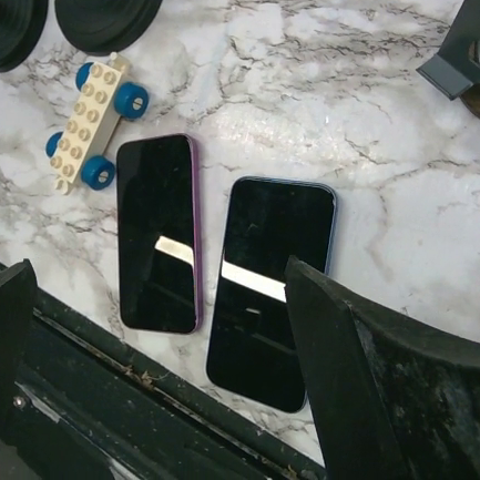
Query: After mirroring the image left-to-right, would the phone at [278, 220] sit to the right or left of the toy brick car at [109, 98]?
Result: Left
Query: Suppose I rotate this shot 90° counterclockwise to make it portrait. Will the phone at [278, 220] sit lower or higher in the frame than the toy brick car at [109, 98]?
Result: Higher
